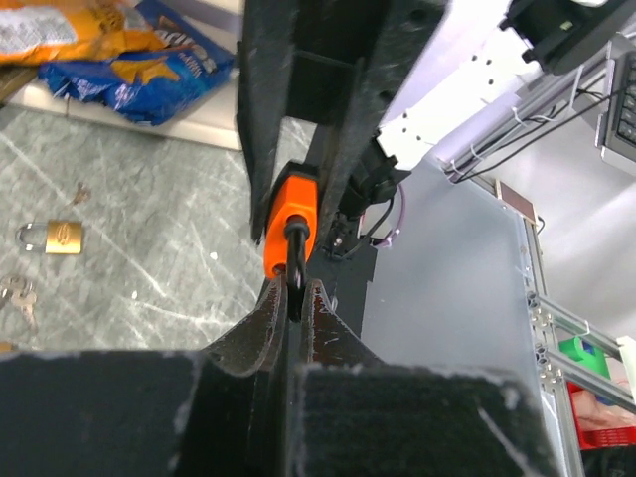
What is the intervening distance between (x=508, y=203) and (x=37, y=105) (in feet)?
3.110

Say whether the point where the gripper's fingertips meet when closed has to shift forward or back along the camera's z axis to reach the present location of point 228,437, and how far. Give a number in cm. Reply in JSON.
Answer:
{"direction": "back", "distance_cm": 10.0}

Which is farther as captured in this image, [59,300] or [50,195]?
[50,195]

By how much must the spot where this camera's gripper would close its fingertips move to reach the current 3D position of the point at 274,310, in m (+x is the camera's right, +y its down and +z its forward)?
(-0.005, 0.001, -0.044)

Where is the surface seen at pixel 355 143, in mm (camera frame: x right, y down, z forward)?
(17, -43, 173)

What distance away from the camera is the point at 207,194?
0.532 m

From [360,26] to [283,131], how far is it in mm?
524

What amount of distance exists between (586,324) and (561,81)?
50.8 centimetres

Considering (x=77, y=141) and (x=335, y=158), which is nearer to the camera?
(x=335, y=158)

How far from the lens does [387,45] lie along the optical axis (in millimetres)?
149

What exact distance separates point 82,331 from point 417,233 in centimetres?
54.7

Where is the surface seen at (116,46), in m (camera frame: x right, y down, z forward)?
(-0.255, -0.249, 0.491)

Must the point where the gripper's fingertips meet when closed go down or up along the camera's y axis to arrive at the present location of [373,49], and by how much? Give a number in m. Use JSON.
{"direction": "up", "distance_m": 0.093}

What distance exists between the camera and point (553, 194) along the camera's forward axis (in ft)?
3.350

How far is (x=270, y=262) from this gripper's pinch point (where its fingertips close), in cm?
2.5

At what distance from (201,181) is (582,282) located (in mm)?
1308

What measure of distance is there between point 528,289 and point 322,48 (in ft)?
2.670

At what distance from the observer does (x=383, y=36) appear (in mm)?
147

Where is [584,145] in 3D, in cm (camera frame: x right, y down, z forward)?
(62.4, -22.2, 89.6)

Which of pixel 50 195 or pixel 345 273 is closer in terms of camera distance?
pixel 50 195

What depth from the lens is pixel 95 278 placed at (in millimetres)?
412

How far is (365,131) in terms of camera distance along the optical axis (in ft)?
0.563

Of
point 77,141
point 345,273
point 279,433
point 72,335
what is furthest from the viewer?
point 345,273

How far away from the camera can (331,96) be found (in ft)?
0.653

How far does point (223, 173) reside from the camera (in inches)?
22.14

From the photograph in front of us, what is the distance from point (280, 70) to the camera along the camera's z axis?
6.10 inches

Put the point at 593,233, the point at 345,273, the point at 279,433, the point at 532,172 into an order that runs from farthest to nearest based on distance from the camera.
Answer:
the point at 593,233 > the point at 532,172 > the point at 345,273 > the point at 279,433
